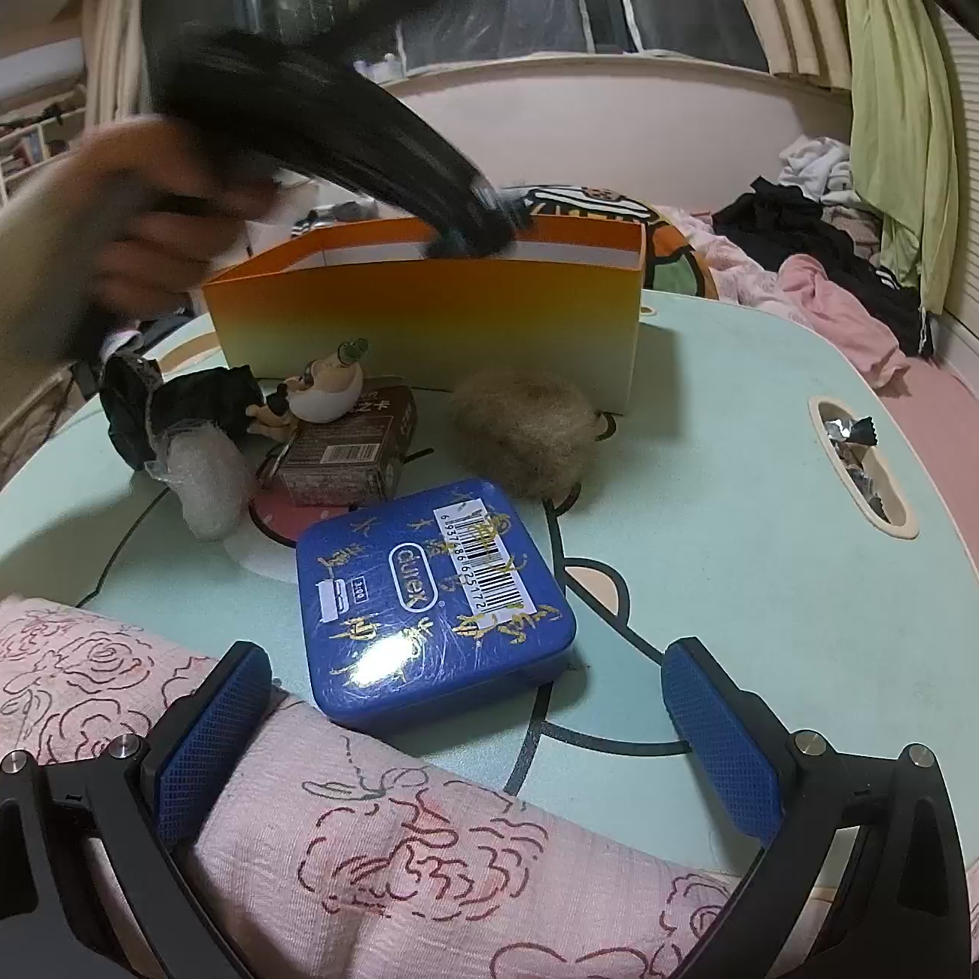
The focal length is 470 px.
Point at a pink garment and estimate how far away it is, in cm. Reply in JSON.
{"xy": [836, 314], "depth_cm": 49.2}
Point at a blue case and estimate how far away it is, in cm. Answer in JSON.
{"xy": [434, 606], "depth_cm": 10.6}
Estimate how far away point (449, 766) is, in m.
0.10
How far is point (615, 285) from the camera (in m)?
0.16
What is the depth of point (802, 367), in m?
0.22
